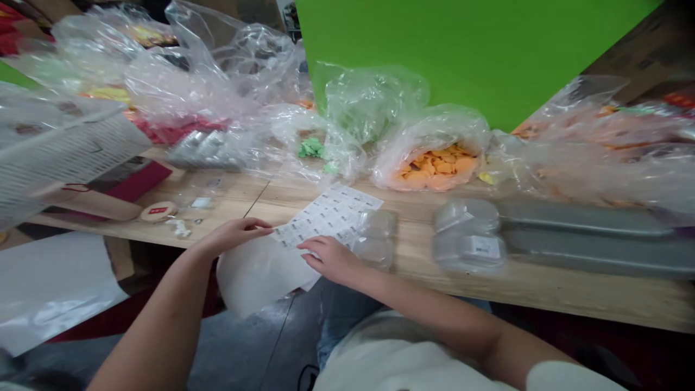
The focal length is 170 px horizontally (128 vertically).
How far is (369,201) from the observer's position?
47.4 cm

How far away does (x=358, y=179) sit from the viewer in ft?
1.70

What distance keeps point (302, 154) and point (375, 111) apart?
293 mm

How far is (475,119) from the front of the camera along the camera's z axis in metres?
0.37

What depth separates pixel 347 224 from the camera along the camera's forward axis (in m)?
0.43

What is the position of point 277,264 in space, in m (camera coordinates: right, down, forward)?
(-0.148, 0.187, 0.343)

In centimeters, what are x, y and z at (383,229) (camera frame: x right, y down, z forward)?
(7.6, 11.0, 40.0)

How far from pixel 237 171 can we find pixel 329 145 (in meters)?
0.29

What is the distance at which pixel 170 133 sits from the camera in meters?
0.62

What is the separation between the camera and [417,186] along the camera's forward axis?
1.644 ft

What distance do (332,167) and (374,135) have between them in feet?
0.56

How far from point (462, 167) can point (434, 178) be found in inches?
3.85

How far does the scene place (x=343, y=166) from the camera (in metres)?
0.49

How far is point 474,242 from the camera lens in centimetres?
28.0

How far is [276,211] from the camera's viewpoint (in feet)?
1.49

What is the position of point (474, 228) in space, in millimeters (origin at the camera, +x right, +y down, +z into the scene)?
(230, 84, 318)

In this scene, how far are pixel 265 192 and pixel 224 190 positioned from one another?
11.3cm

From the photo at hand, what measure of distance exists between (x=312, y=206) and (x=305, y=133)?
36.7 centimetres
